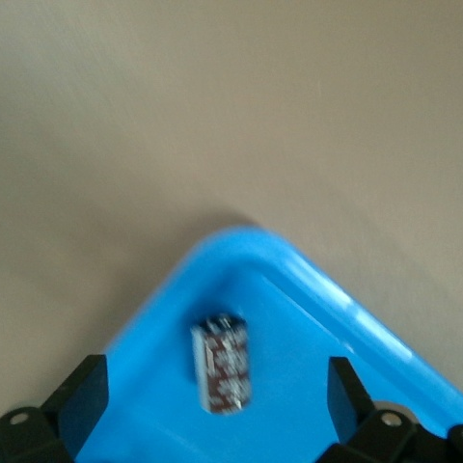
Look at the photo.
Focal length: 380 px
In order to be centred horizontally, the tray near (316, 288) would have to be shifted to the left.
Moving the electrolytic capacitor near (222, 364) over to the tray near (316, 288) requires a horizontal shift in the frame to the right.
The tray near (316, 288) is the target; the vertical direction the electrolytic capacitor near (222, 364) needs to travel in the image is up.
